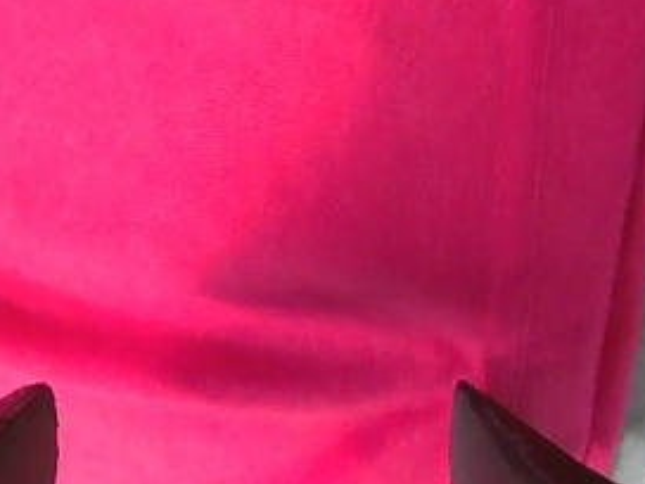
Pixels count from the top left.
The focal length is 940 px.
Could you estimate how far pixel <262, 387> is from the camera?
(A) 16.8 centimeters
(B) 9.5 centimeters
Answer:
A
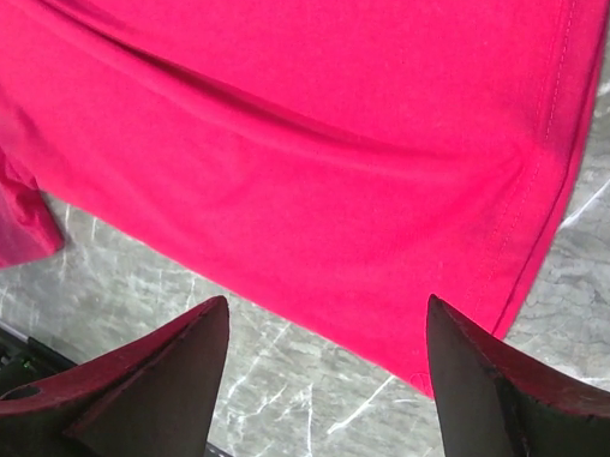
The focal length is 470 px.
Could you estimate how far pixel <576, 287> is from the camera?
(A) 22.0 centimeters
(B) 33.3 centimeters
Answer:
A
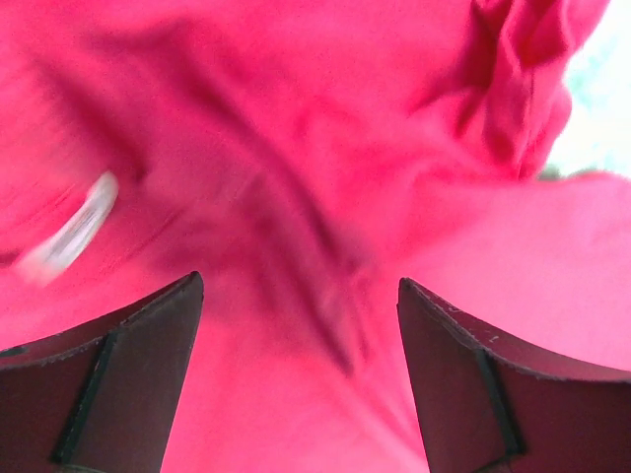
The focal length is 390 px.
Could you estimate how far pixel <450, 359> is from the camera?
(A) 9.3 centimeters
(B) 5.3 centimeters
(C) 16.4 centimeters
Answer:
A
